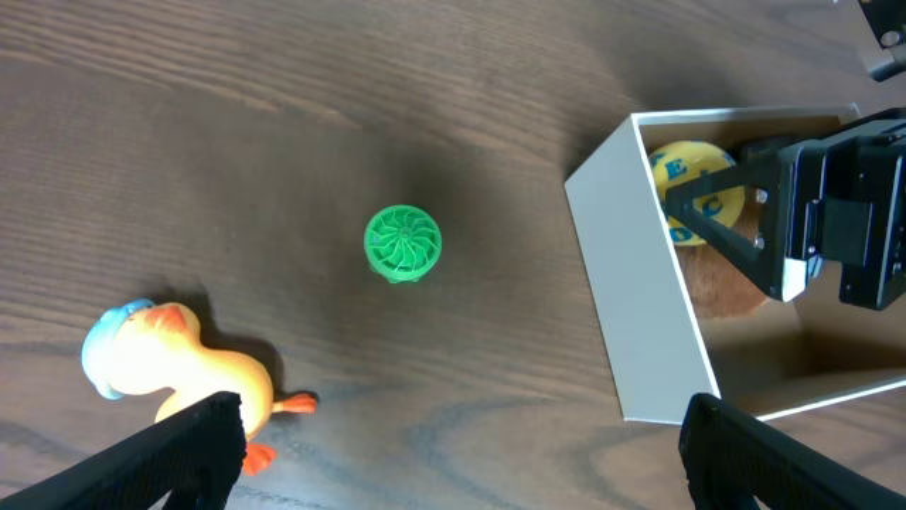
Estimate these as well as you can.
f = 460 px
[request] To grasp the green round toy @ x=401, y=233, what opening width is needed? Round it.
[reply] Around 5 centimetres
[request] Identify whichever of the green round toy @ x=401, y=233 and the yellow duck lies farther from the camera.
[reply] The green round toy
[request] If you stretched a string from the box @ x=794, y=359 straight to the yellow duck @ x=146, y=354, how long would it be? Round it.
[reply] Around 46 centimetres
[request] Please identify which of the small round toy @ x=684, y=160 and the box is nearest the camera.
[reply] The small round toy
